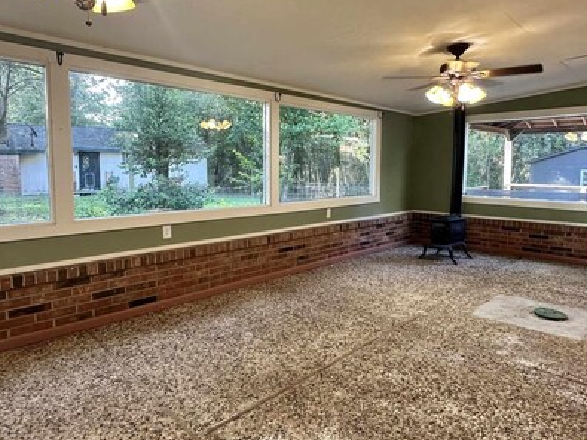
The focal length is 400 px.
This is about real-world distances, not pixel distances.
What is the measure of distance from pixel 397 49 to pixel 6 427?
3972 mm

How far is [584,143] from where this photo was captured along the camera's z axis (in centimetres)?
562

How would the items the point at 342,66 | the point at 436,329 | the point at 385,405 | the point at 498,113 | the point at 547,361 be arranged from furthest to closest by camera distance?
the point at 498,113, the point at 342,66, the point at 436,329, the point at 547,361, the point at 385,405

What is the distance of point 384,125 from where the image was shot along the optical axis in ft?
21.3

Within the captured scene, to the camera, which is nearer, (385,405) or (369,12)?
(385,405)

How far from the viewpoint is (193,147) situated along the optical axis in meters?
4.17

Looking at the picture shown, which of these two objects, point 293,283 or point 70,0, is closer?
point 70,0

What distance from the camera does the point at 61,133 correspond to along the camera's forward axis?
3187mm

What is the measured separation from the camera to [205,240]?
422cm

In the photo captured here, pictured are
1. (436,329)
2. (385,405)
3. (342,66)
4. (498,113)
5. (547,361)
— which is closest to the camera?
(385,405)

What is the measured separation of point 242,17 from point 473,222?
5191 millimetres

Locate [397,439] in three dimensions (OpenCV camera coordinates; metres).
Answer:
(0.51, 1.08, 2.04)

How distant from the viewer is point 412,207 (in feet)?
23.7

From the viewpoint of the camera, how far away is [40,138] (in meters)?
3.13

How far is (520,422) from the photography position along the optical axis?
2.17 m

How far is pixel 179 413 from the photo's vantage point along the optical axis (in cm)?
225

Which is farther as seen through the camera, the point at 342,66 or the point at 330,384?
the point at 342,66

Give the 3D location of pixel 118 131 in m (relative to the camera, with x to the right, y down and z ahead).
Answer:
(-1.59, -0.81, 3.59)

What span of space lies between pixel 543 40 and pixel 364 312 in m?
3.02

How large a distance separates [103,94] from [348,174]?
3713 millimetres

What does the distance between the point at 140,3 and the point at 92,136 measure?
4.38 feet

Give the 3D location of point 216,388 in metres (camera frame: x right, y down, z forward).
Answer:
(-0.47, 1.02, 2.50)

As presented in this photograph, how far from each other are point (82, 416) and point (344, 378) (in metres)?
1.52
